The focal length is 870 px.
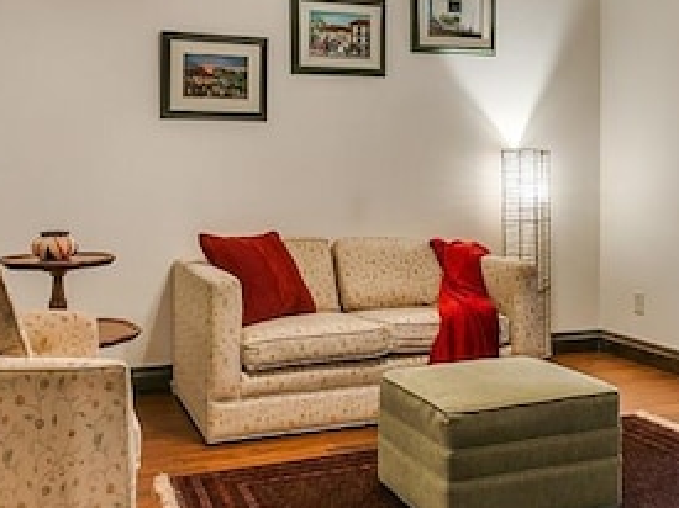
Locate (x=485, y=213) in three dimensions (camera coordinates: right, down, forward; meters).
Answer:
(0.83, -0.24, 4.90)

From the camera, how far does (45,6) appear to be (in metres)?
4.06

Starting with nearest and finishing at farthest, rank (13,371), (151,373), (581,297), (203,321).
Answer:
(13,371) → (203,321) → (151,373) → (581,297)

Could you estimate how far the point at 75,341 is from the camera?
2.81 meters

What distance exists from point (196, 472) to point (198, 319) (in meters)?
0.69

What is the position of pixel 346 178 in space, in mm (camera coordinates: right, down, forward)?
(47, -409, 4624)

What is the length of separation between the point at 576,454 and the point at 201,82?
102 inches

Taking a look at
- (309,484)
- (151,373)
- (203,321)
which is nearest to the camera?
(309,484)

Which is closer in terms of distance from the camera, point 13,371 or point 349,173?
point 13,371

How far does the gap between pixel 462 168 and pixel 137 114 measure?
70.4 inches

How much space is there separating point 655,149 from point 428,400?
2731 mm

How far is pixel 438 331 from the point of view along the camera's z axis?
3.92 m

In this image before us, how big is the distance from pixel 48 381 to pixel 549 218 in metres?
3.59

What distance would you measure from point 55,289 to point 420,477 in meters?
1.62

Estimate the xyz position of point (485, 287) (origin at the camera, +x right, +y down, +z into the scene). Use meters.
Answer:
(0.70, 0.15, 4.15)

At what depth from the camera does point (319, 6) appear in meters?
4.48

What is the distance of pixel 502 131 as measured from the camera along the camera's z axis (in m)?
4.92

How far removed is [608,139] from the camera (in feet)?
16.7

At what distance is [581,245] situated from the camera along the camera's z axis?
5147 millimetres

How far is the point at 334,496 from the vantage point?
2.99 m

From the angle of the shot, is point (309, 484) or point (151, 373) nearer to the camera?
point (309, 484)

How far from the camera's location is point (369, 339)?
3.80 metres

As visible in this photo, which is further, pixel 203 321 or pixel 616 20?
pixel 616 20
